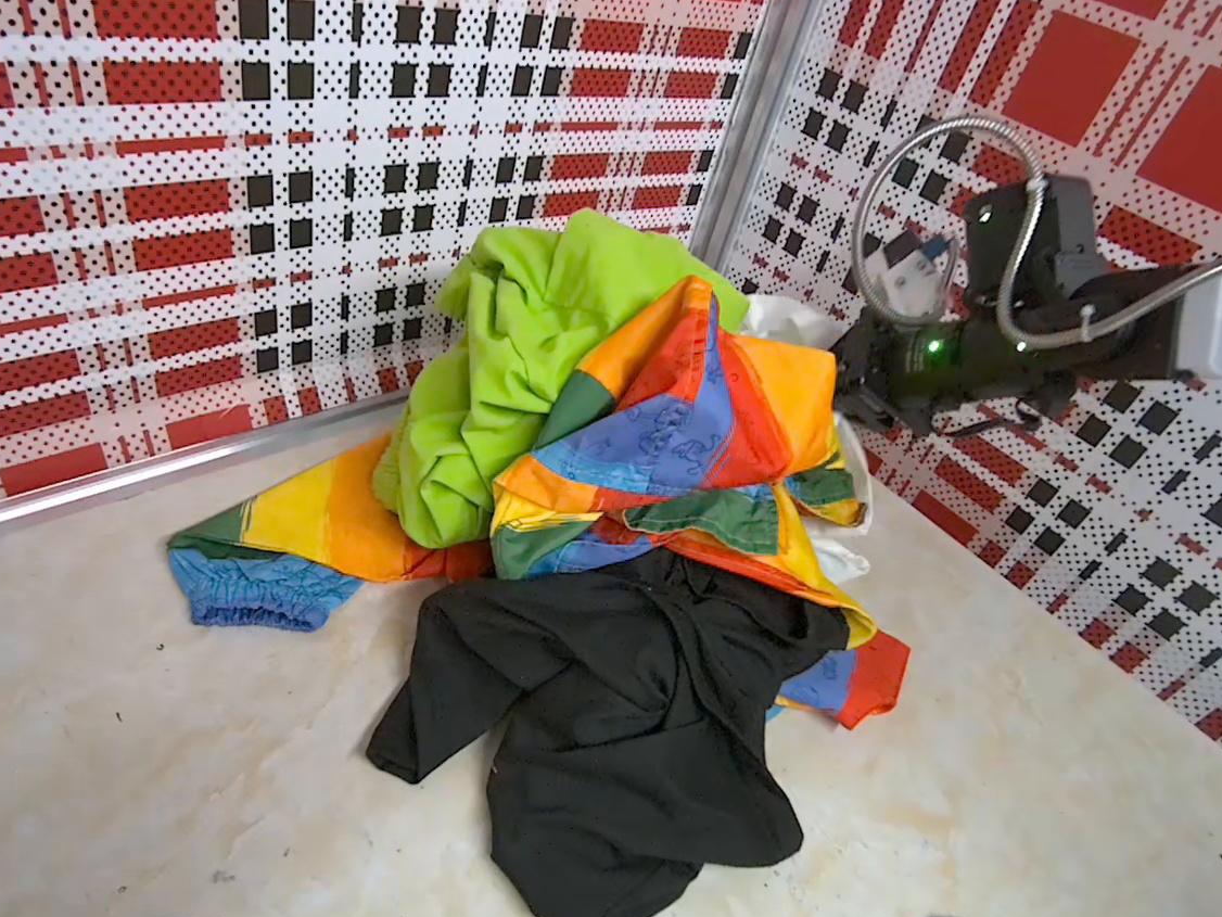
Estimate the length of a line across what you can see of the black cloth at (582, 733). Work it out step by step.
Actual size ~ 24.3 cm
Opposite edges: (410, 673), (792, 808)
Size in the image = sqrt((792 - 410)**2 + (808 - 673)**2) = 405 px
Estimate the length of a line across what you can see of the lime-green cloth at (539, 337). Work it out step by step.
Actual size ~ 27.3 cm
Opposite edges: (373, 474), (663, 236)
Size in the image = sqrt((663 - 373)**2 + (474 - 236)**2) = 375 px
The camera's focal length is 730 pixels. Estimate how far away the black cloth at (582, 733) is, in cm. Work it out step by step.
Depth = focal length * actual size / size in the image = 730 * 24.3 / 405 = 43.8 cm
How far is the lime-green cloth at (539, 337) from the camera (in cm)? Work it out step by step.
Depth = focal length * actual size / size in the image = 730 * 27.3 / 375 = 53.1 cm
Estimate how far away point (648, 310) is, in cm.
46.1
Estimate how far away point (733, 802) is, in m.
0.424
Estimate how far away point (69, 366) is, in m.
0.515
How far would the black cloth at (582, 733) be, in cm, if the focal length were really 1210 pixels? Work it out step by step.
Depth = focal length * actual size / size in the image = 1210 * 24.3 / 405 = 72.6 cm
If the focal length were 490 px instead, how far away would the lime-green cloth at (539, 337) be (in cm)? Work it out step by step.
Depth = focal length * actual size / size in the image = 490 * 27.3 / 375 = 35.7 cm
